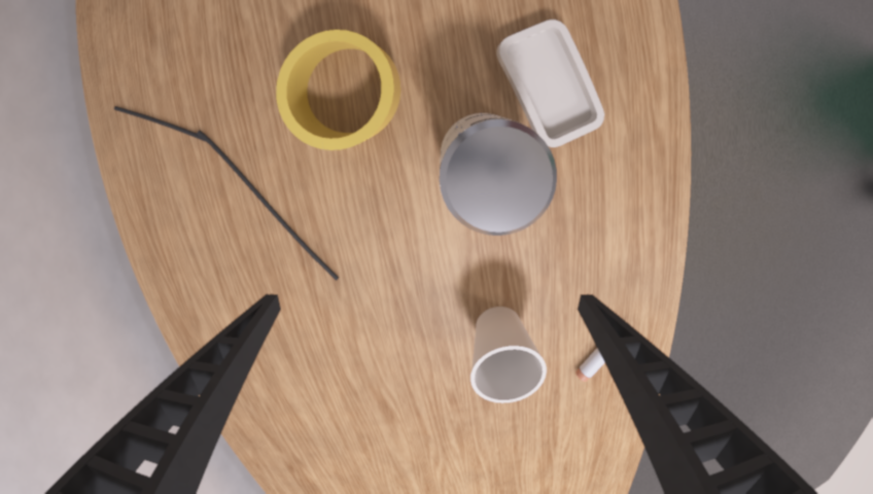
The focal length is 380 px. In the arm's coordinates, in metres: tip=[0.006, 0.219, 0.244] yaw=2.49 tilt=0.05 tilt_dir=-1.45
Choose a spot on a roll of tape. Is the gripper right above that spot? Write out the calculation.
Roll of tape: at (300, 78)
Spot straight below the gripper: (438, 172)
Offset right in the image ≈ -0.115 m
Offset up in the image ≈ 0.087 m
Image right, in the arm's axes = (cos(yaw), sin(yaw)) = (cos(2.49), sin(2.49)) = (-0.795, 0.606)
Image up, in the arm's axes = (-sin(yaw), cos(yaw)) = (-0.606, -0.795)
Move = offset right · image right + offset up · image up = -0.115 · (-0.795, 0.606) + 0.087 · (-0.606, -0.795) = (0.039, -0.139) m
Goal = tip + move = (0.006, 0.219) + (0.039, -0.139) = (0.045, 0.080) m
Distance to move = √(0.039² + (-0.139)²) = 0.144 m
Lined up (within 0.02 m)? 0.144 ≥ 0.02, so no
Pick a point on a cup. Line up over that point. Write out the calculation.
Cup: at (504, 366)
Spot straight below the gripper: (438, 172)
Offset right in the image ≈ 0.071 m
Offset up in the image ≈ -0.185 m
Image right, in the arm's axes = (cos(yaw), sin(yaw)) = (cos(2.49), sin(2.49)) = (-0.795, 0.606)
Image up, in the arm's axes = (-sin(yaw), cos(yaw)) = (-0.606, -0.795)
Move = offset right · image right + offset up · image up = 0.071 · (-0.795, 0.606) + (-0.185) · (-0.606, -0.795) = (0.056, 0.190) m
Goal = tip + move = (0.006, 0.219) + (0.056, 0.190) = (0.062, 0.409) m
Distance to move = √(0.056² + 0.190²) = 0.198 m
Lined up before moving (within 0.02 m)? 0.198 ≥ 0.02, so no
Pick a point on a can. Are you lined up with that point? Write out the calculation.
Can: at (495, 174)
Spot straight below the gripper: (438, 172)
Offset right in the image ≈ 0.036 m
Offset up in the image ≈ 0.021 m
Image right, in the arm's axes = (cos(yaw), sin(yaw)) = (cos(2.49), sin(2.49)) = (-0.795, 0.606)
Image up, in the arm's axes = (-sin(yaw), cos(yaw)) = (-0.606, -0.795)
Move = offset right · image right + offset up · image up = 0.036 · (-0.795, 0.606) + 0.021 · (-0.606, -0.795) = (-0.041, 0.005) m
Goal = tip + move = (0.006, 0.219) + (-0.041, 0.005) = (-0.035, 0.224) m
Distance to move = √((-0.041)² + 0.005²) = 0.041 m
Lined up (within 0.02 m)? 0.041 ≥ 0.02, so no
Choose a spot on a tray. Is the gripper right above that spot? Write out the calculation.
Tray: at (551, 82)
Spot straight below the gripper: (438, 172)
Offset right in the image ≈ 0.097 m
Offset up in the image ≈ 0.085 m
Image right, in the arm's axes = (cos(yaw), sin(yaw)) = (cos(2.49), sin(2.49)) = (-0.795, 0.606)
Image up, in the arm's axes = (-sin(yaw), cos(yaw)) = (-0.606, -0.795)
Move = offset right · image right + offset up · image up = 0.097 · (-0.795, 0.606) + 0.085 · (-0.606, -0.795) = (-0.129, -0.009) m
Goal = tip + move = (0.006, 0.219) + (-0.129, -0.009) = (-0.123, 0.210) m
Distance to move = √((-0.129)² + (-0.009)²) = 0.129 m
Lined up (within 0.02 m)? 0.129 ≥ 0.02, so no
